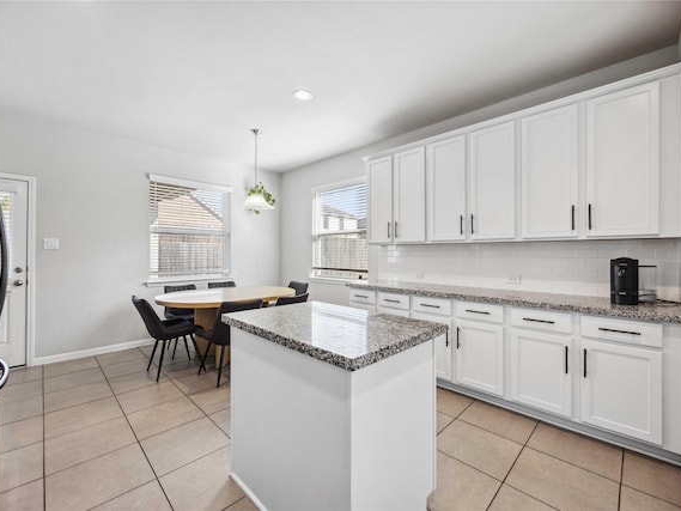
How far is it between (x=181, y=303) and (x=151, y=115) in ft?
6.79

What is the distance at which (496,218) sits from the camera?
3.00 metres

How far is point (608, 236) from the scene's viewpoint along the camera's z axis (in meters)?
2.43

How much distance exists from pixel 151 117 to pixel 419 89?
285 cm

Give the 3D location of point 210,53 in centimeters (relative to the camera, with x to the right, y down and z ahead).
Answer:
(-98, -151, 244)

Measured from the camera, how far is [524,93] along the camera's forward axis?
3.16m

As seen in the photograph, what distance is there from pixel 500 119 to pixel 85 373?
4751mm

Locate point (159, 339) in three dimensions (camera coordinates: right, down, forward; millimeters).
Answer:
(-1761, 815, 3155)

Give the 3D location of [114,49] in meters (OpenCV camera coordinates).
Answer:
(-1.67, -1.52, 2.38)

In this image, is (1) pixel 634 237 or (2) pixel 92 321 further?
(2) pixel 92 321

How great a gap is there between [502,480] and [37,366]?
180 inches

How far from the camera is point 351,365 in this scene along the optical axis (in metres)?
1.11

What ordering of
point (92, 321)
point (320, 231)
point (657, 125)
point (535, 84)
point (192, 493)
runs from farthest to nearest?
point (320, 231) → point (92, 321) → point (535, 84) → point (657, 125) → point (192, 493)

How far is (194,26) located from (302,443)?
101 inches

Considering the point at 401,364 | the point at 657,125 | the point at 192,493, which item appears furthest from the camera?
the point at 657,125

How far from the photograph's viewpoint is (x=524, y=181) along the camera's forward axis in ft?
9.23

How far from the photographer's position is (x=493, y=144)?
298 cm

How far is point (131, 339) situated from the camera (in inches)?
169

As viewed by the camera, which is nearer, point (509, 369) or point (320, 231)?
point (509, 369)

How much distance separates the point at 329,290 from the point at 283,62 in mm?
3327

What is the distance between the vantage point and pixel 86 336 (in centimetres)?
394

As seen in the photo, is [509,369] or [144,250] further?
[144,250]

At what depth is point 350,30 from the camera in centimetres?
224
